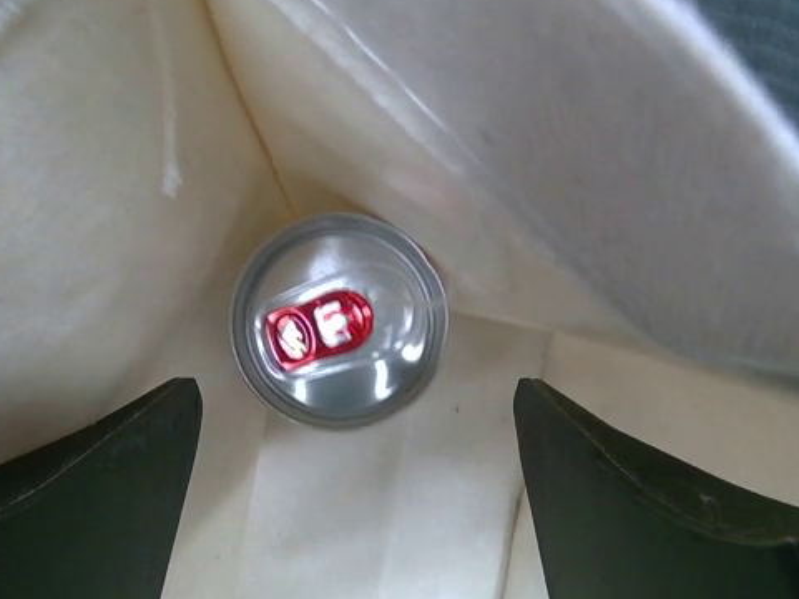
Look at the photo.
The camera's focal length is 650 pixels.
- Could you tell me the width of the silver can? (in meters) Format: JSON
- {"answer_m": 0.05}
